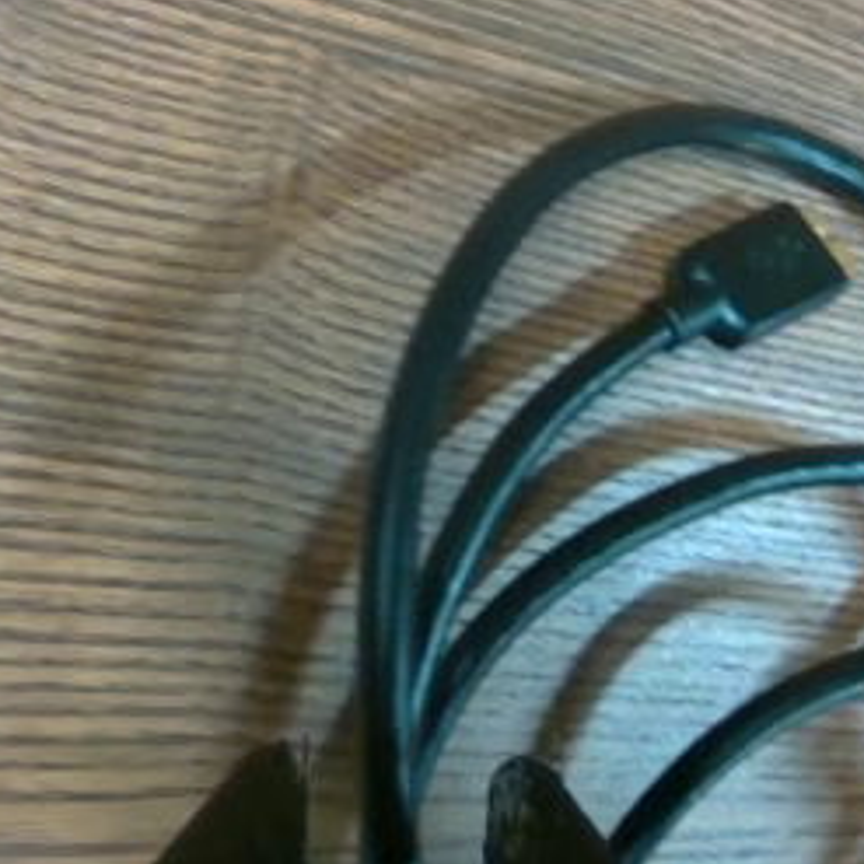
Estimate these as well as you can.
Operator: Set the gripper width for the plug at [753, 278]: how wide is it? [centimeters]
Robot: 1.4 centimeters
Operator: Let me know the depth of the plug at [753, 278]. [centimeters]
Robot: 15.1 centimeters
